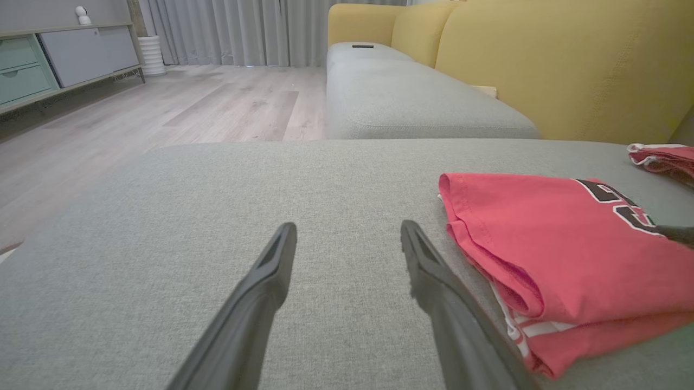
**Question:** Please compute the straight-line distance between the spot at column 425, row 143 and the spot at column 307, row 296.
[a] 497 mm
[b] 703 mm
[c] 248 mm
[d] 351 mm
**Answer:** d

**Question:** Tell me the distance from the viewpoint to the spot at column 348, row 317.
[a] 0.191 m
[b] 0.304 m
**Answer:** a

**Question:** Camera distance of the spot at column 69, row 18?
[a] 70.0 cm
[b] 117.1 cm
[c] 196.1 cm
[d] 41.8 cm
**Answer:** c

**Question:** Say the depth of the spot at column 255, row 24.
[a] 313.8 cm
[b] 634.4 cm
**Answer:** a

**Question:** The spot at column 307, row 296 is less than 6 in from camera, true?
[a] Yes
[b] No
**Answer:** b

